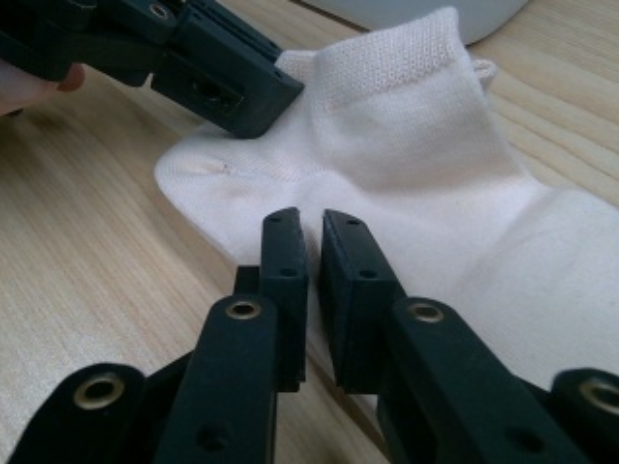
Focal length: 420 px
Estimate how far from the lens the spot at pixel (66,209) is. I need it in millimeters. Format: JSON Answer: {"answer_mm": 128}
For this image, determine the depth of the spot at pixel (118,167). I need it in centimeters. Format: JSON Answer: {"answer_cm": 13.6}
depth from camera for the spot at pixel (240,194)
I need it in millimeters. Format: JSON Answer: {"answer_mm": 109}
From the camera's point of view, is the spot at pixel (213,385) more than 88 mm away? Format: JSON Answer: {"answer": false}
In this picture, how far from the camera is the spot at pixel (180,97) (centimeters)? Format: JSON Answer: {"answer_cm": 11.8}
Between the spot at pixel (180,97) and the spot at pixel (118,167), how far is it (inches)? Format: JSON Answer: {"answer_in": 1.4}
